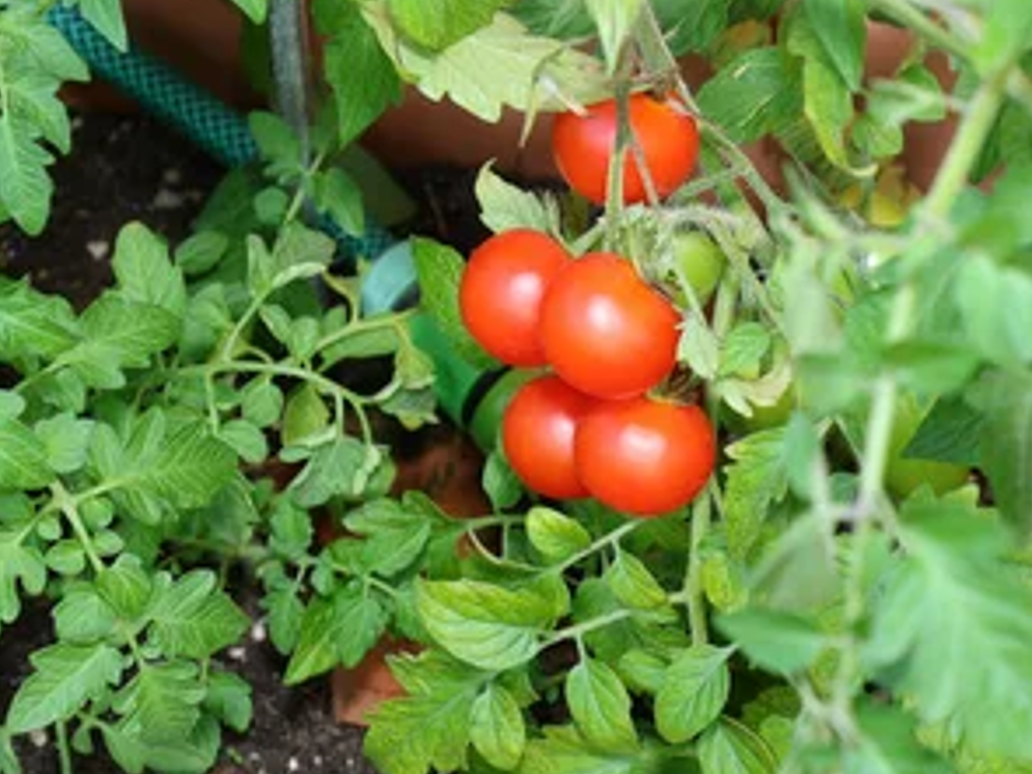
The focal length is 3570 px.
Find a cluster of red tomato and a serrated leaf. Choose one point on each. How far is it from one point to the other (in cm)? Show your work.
Cluster of red tomato: pixel (596, 330), depth ≈ 82.7 cm
Serrated leaf: pixel (981, 642), depth ≈ 65.8 cm
Difference in the image plane ≈ 8.0 cm
Depth difference = 82.7 - 65.8 = 16.9 cm
Total distance = sqrt(difference in the image plane^2 + depth difference^2) = sqrt(8.0^2 + 16.9^2) = 18.7 cm
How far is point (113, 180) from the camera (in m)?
1.201
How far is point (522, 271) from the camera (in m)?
0.865
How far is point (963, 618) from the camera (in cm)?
65.8
